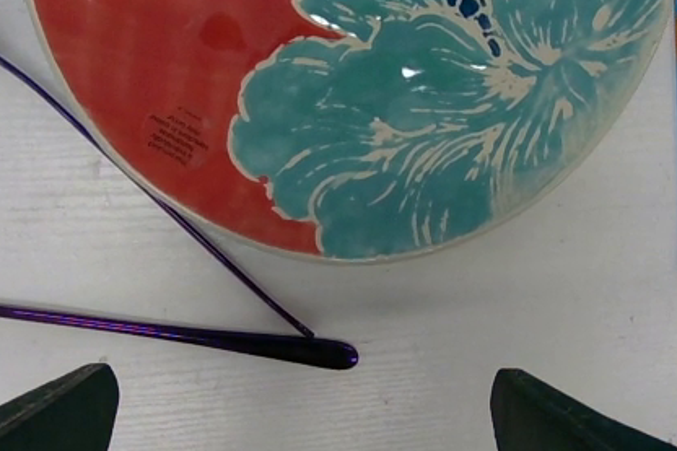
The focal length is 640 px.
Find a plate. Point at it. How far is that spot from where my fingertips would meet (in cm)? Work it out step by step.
Where the fingertips would meet: at (303, 380), depth ≈ 14.9 cm
Plate: at (353, 85), depth ≈ 22.5 cm
Forward = object depth - fingertip depth = 22.5 - 14.9 = 7.6 cm
Right of the fingertips ≈ 1.5 cm
Down from the fingertips ≈ -9.6 cm
Straight-line distance = √(forward² + right² + down²) = √(7.6² + 1.5² + (-9.6)²) = 12.3 cm
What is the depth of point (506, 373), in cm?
14.1
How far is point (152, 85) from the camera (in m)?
0.214
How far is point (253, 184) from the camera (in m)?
0.221
